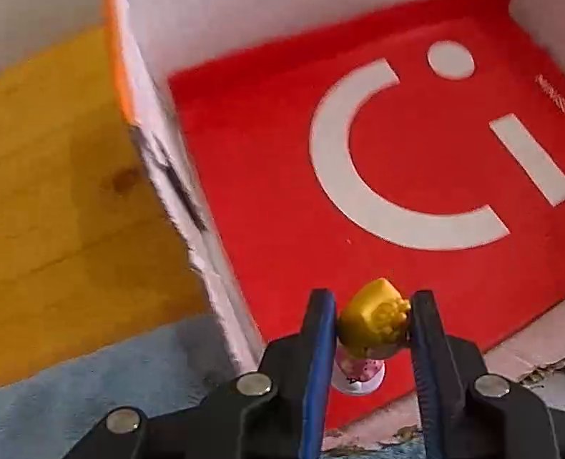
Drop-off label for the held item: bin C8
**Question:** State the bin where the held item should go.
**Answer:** Bin C8

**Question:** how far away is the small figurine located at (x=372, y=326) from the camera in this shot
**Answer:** 11.5 cm

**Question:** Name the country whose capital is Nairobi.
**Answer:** Nairobi is the capital of Kenya.

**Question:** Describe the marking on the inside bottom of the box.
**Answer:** It has a white curved arc, a white dot and a short white bar on a red background.

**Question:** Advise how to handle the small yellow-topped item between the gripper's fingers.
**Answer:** Grip it gently and steadily.

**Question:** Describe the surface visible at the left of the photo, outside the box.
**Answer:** It is a yellowish-brown wooden surface with a blue-grey cloth in front.

